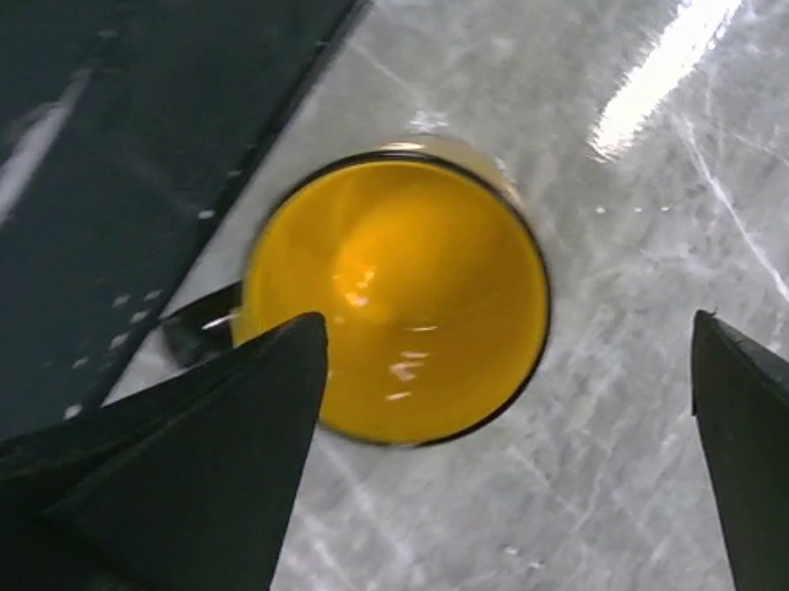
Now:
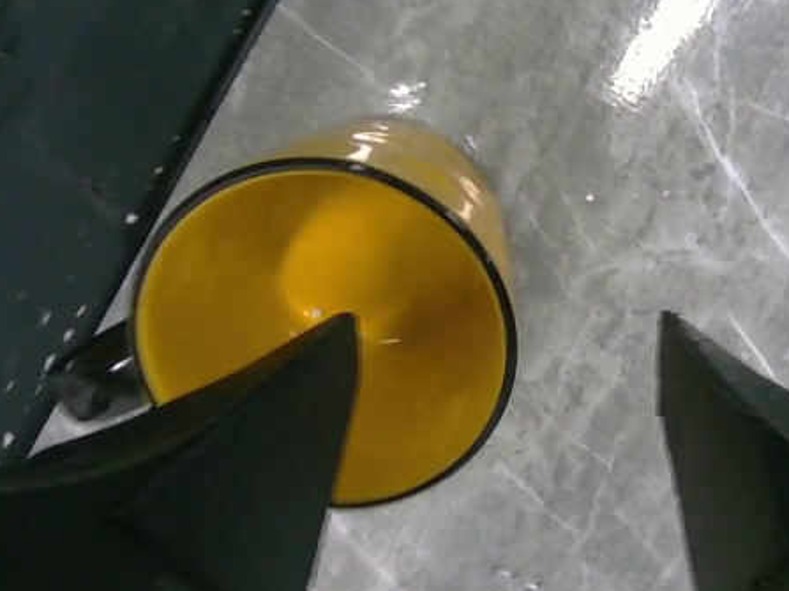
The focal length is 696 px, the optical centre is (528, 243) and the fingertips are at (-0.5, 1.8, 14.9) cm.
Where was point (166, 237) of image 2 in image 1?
[269, 221]
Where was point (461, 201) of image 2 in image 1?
[510, 194]
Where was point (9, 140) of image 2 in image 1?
[111, 143]
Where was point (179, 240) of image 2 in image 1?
[280, 224]
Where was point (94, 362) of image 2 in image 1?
[197, 319]
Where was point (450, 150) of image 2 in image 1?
[489, 163]
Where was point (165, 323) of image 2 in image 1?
[268, 288]
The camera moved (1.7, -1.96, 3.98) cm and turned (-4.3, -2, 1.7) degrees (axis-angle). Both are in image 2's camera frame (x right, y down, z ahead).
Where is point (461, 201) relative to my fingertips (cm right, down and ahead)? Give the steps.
Same point in image 1: (510, 194)
Lens distortion: small
With the camera's turn undone = (510, 194) rotated by (4.3, 2, -1.7) degrees = (532, 141)
Disparity in x = 532 - 461 = 71 px
Pixels from centre = 532 - 528 = 4 px
Depth = (focal length * move right - pixels from centre * move ahead) / disparity = (696 * 1.7 - 4 * 3.98) / 71 = (1183.2 - 15.92) / 71 = 1167.28 / 71 = 16.4 cm
Right of the camera = (x - centre x) * depth / focal length = (461 - 528) * 16.4 / 696 = -1.6 cm
Down from the camera = (y - centre y) * depth / focal length = (201 - 243) * 16.4 / 696 = -1.0 cm
Offset = (right, down, depth) - fingertips = (-1.6, -1.0, 16.4) - (-0.5, 1.8, 14.9) = (-1.1, -2.8, 1.5) cm
Between the fingers? no
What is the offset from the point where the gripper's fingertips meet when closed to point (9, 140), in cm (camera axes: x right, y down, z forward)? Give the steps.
Same point in image 1: (111, 143)
Lens distortion: small
With the camera's turn undone = (111, 143) rotated by (4.3, 2, -1.7) degrees = (135, 104)
Disparity in x = 135 - 9 = 126 px
Pixels from centre = 135 - 528 = -393 px
Depth = (focal length * move right - pixels from centre * move ahead) / disparity = (696 * 1.7 - (-393) * 3.98) / 126 = (1183.2 - (-1564.14)) / 126 = 2747.34 / 126 = 21.8 cm
Right of the camera: about -16.5 cm
Down from the camera: about -3.3 cm
Offset = (right, down, depth) - fingertips = (-16.5, -3.3, 21.8) - (-0.5, 1.8, 14.9) = (-16.0, -5.1, 6.9) cm
Between the fingers? no
